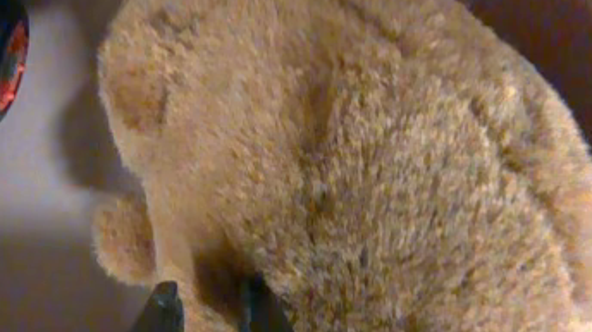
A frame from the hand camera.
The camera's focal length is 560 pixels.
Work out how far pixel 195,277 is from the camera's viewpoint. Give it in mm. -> ~95 millimeters.
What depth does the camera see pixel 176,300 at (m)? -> ~0.086 meters.
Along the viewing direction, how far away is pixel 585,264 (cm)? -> ~10.7 centimeters.
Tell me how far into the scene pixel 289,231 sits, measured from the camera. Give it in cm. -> ~9.3 centimeters.
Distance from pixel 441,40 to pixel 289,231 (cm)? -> ~4.2 centimeters.
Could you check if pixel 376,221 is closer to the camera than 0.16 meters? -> Yep.
